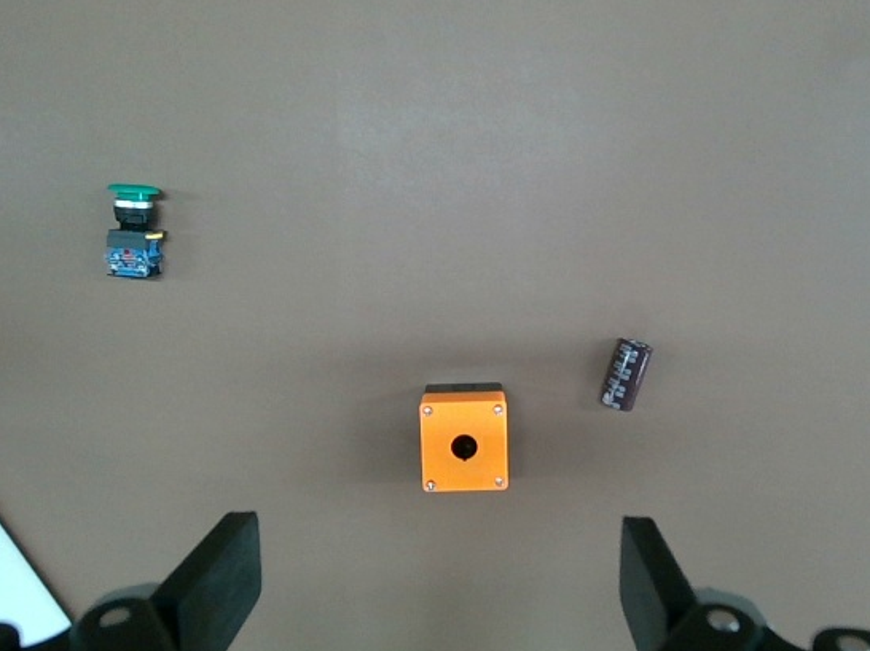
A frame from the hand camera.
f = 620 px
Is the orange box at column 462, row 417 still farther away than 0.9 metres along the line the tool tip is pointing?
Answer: nope
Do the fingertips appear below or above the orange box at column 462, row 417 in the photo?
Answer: below
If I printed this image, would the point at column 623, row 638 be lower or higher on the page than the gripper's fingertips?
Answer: lower
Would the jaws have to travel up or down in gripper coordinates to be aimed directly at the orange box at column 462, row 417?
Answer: down
